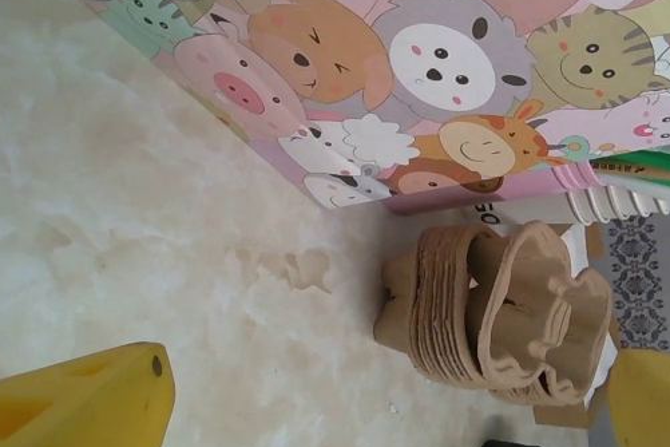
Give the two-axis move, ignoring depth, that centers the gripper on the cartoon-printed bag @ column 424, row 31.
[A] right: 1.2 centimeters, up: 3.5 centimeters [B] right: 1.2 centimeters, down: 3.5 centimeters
A
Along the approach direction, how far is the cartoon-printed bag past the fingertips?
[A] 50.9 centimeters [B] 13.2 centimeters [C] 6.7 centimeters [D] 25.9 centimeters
B
